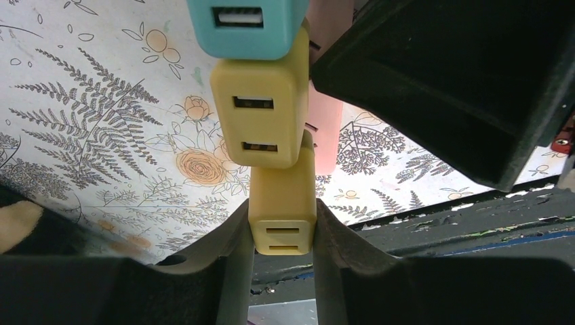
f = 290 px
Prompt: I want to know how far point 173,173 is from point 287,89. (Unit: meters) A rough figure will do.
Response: 0.18m

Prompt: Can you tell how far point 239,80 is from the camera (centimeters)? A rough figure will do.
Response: 8cm

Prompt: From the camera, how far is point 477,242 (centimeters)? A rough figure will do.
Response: 24cm

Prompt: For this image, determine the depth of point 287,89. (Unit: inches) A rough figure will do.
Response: 3in

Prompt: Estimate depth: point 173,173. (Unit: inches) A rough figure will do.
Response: 9in

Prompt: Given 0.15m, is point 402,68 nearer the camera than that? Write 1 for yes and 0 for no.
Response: 1

